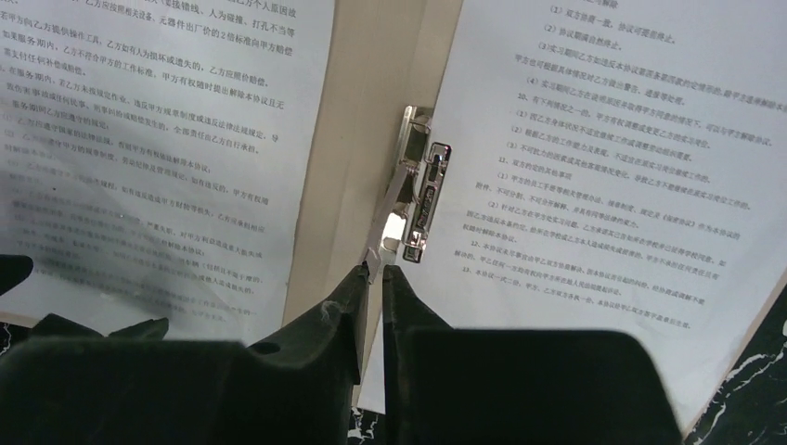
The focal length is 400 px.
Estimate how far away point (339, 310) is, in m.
0.098
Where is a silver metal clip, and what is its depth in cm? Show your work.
Pixel: (406, 210)
Opposite edges: (386, 191), (435, 205)
Span in pixels = √((435 - 386)² + (205 - 191)²) = 51 px
Actual span ≈ 2.8 cm
Depth = focal length × actual span / span in pixels = 400 × 2.8 / 51 = 22.0 cm
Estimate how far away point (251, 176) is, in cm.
22.3
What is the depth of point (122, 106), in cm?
21.7
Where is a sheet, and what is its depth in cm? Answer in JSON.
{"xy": [162, 90], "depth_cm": 21.2}
